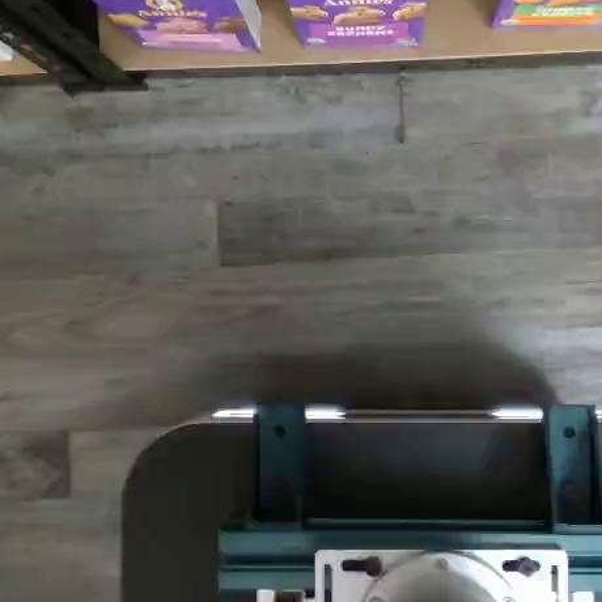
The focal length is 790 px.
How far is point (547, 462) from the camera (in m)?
0.62
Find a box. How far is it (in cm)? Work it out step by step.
Location: (339, 12)
Edge pixels: (291, 11), (425, 11)
Apparent size = 425 − 291 = 134 px
Actual size ≈ 13.7 cm
Distance = focal length × actual size / apparent size = 790 × 13.7 / 134 = 80.8 cm
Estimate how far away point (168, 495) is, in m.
0.65
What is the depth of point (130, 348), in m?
1.00
